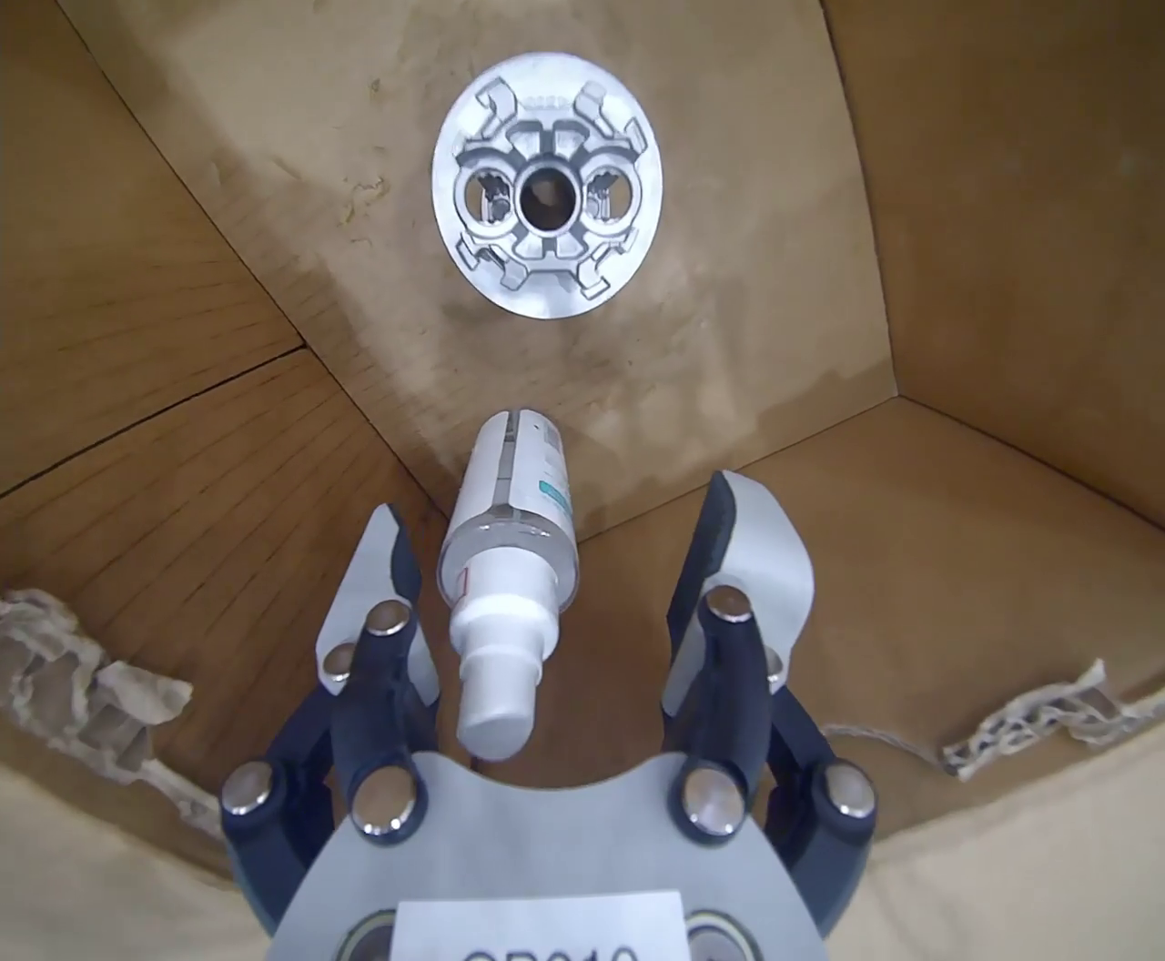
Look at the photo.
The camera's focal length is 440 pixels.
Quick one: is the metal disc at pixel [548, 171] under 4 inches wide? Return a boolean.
True
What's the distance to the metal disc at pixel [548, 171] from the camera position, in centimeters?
Approx. 14.4 centimeters.
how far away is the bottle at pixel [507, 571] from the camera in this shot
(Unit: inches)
Approx. 4.1 inches.
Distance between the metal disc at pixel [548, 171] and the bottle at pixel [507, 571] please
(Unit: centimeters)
Approx. 13.2 centimeters.
